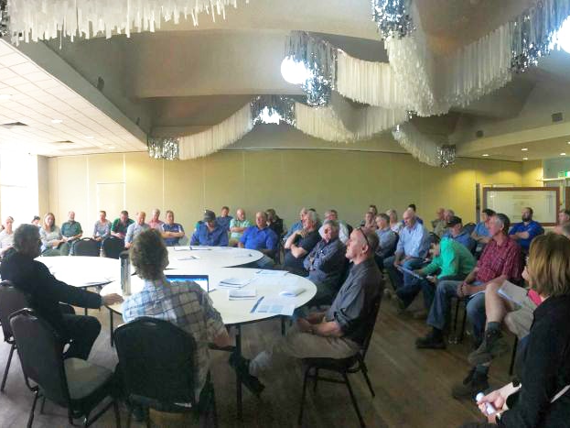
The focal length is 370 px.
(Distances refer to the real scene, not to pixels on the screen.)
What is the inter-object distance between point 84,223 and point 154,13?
9811 millimetres

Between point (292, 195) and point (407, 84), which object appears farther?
point (292, 195)

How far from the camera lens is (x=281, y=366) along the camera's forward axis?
102 inches

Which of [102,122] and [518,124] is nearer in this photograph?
[102,122]

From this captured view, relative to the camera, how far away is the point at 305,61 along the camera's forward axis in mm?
4429

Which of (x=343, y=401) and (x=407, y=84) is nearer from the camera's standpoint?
(x=343, y=401)

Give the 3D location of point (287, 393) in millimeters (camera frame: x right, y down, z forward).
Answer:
(21, 1404, 2891)

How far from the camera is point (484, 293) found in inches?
132

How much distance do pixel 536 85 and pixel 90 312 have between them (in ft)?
33.3

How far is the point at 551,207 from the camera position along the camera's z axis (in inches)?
285

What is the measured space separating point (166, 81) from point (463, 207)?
981 centimetres

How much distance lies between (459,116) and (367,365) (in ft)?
32.1

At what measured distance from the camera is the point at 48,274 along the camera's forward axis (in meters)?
2.67

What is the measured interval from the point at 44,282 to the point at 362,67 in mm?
3701

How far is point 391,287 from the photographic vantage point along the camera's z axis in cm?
649

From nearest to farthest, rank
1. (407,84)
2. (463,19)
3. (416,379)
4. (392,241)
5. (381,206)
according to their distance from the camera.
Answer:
1. (416,379)
2. (407,84)
3. (463,19)
4. (392,241)
5. (381,206)

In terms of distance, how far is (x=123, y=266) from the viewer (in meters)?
2.86

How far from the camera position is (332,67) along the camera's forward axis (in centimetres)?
435

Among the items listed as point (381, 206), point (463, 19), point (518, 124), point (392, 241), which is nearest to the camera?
point (463, 19)

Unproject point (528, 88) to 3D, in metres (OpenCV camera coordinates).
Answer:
(5.77, -2.97, 8.74)

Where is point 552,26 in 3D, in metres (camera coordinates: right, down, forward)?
(2.24, -1.57, 3.09)

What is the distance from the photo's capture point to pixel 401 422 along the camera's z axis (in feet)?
8.22

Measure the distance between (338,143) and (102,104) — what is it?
647 cm
